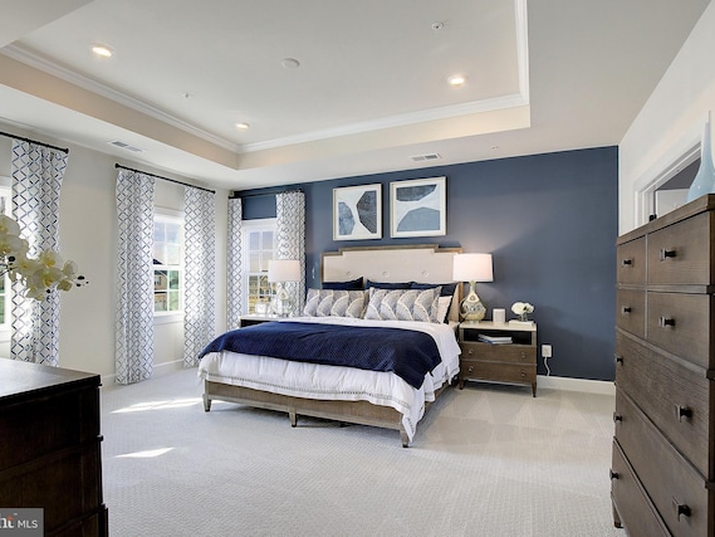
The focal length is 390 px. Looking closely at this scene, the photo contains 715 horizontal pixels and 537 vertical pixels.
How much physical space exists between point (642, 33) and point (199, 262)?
5.26 m

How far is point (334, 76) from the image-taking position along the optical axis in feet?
10.8

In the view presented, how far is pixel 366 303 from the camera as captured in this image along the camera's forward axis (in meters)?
4.87

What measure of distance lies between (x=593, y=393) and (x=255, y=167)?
4.72 meters

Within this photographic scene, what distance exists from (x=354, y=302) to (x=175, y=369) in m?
2.66

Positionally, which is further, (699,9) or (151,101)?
(151,101)

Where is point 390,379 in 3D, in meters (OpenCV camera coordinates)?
(0.25, 0.83, 2.93)

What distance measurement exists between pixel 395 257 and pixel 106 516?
4.19 metres

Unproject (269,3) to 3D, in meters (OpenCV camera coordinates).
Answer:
(-0.54, -1.63, 2.41)

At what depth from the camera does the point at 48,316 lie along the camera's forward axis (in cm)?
382

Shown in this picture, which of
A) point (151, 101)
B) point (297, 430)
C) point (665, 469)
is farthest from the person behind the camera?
point (151, 101)

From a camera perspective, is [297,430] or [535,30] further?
[297,430]

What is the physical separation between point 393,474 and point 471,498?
495mm

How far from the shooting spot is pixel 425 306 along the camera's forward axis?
4.33 meters

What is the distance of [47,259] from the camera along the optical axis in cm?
124

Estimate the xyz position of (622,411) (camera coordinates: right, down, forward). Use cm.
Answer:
(123, 67, 182)

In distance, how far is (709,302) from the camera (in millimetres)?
1009

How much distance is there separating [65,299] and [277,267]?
7.69 feet

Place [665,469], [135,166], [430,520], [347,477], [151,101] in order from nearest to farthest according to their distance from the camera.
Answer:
[665,469]
[430,520]
[347,477]
[151,101]
[135,166]

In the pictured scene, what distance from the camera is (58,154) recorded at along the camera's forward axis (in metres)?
3.95

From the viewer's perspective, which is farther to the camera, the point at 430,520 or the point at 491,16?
the point at 491,16

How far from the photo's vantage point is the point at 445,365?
363cm

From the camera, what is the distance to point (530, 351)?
3.97 meters
